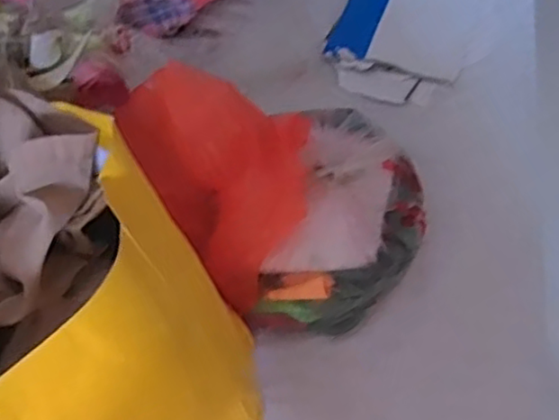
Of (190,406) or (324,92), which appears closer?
(190,406)

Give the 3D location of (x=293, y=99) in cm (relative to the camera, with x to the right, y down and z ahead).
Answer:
(2.1, -15.9, 94.2)

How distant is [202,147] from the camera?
65.1 cm

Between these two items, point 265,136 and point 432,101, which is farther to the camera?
point 432,101

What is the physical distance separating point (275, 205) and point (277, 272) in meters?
0.071

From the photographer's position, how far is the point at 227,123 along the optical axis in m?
0.649

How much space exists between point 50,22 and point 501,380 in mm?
622

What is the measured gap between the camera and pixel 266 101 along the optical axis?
0.952 m

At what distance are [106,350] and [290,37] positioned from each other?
0.684 metres

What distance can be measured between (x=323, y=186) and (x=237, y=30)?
449 mm

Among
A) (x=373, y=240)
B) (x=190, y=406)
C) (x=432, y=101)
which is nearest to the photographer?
(x=190, y=406)

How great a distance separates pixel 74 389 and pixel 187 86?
34.9 centimetres

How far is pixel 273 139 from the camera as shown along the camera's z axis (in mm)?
651

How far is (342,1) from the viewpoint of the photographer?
1025 millimetres

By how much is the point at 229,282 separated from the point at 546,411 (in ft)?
2.785

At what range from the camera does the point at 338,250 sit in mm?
662

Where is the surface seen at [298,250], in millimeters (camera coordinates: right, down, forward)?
(20, 41, 662)

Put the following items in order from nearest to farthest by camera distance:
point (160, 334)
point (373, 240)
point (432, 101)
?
1. point (160, 334)
2. point (373, 240)
3. point (432, 101)

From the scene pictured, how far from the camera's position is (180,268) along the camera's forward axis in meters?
0.503

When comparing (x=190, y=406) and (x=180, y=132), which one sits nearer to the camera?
(x=190, y=406)

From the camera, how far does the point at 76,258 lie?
0.565 metres

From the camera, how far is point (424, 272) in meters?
0.721

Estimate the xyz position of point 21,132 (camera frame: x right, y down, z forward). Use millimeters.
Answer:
(-235, -70, 607)
